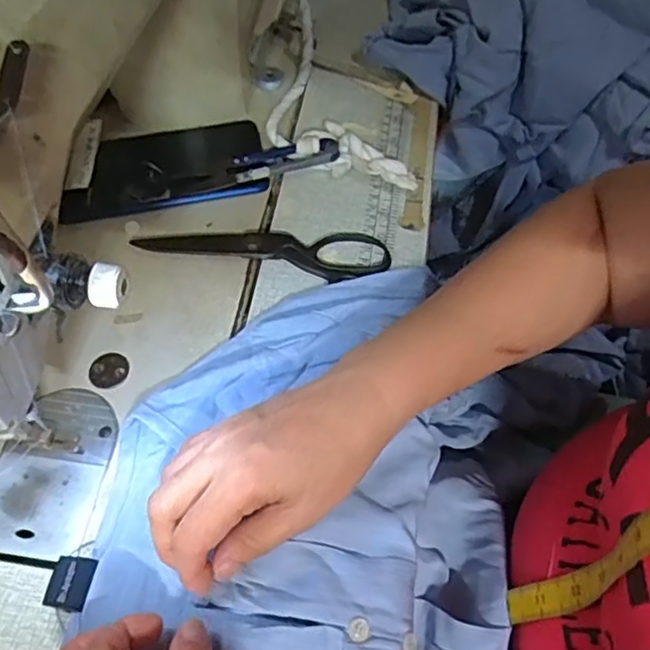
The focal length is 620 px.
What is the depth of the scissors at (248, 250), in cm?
42.9
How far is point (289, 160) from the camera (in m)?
0.456
